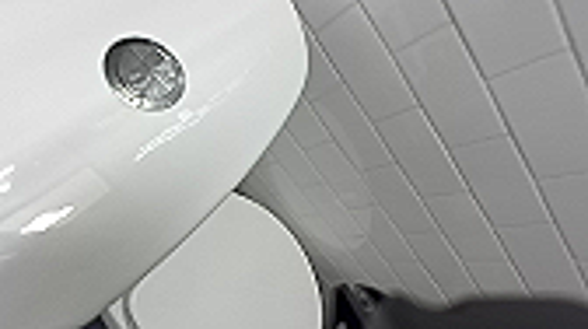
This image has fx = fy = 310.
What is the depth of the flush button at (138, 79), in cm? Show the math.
Real size ≈ 4.9 cm
Opposite edges: (121, 97), (166, 52)
Apparent size = sqrt((166 - 121)^2 + (97 - 52)^2) = 64 px
Distance = focal length * real size / apparent size = 310 * 4.9 / 64 = 23.7 cm
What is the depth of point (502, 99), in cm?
35.5
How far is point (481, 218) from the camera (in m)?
0.47
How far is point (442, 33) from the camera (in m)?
0.34
